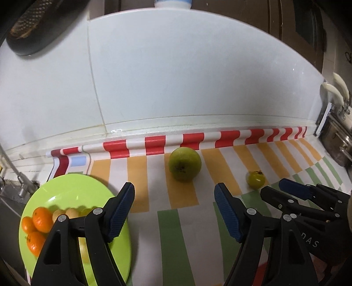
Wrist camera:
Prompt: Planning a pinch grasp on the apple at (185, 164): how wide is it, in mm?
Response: ~47 millimeters

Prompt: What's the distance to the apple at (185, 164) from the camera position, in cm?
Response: ~18 centimeters

